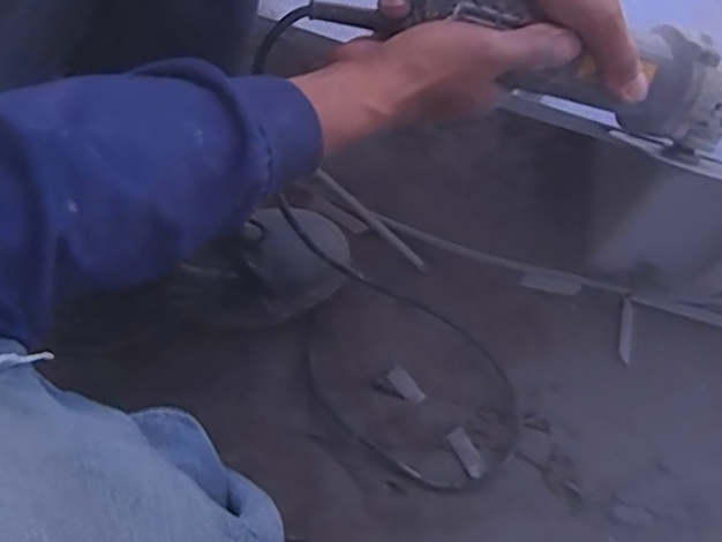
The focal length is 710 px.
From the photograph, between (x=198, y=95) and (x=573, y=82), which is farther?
(x=573, y=82)

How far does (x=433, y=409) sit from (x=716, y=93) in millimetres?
347

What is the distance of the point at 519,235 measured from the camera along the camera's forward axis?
2.461 ft

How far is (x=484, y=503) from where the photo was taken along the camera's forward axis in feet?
2.03

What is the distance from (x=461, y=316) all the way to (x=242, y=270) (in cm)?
21.0

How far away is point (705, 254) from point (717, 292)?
0.132 feet

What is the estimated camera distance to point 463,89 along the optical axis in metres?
0.42

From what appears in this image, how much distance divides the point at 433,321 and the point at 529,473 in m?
0.16

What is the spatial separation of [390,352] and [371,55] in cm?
32.2

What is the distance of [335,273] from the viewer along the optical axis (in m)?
0.66

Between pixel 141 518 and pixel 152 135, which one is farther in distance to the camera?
pixel 152 135

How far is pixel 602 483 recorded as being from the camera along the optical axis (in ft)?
2.12

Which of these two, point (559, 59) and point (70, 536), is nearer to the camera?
point (70, 536)

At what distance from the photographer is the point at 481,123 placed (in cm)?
83.4

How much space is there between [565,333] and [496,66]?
0.35 metres

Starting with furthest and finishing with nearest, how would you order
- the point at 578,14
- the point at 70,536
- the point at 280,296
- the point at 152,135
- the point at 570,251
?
the point at 570,251
the point at 280,296
the point at 578,14
the point at 152,135
the point at 70,536

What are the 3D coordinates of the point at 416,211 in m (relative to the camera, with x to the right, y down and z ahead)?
(0.060, -0.064, 0.761)

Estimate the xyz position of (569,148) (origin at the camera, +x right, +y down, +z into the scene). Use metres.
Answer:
(0.235, -0.139, 0.796)

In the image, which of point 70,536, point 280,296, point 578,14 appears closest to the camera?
point 70,536

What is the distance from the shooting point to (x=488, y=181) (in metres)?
0.79

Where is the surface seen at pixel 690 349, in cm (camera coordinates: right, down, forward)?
(32.5, 7.8, 69.6)

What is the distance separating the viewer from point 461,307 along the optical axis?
26.93 inches

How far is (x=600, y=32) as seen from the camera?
43.3 cm
